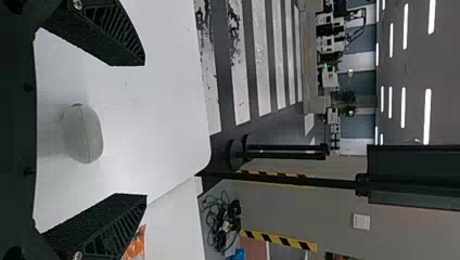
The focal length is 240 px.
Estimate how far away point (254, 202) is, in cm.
237.6
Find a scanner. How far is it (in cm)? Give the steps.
Position in the image: (84, 134)
Opposite edges: (76, 103), (86, 163)
Size in pixels = √((86 − 76)² + (163 − 103)²) = 61 px
Real size ≈ 6.6 cm
Depth = focal length × real size ÷ size in pixels = 240 × 6.6 ÷ 61 = 26.0 cm
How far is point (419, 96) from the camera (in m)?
5.660
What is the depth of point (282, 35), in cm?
429.4
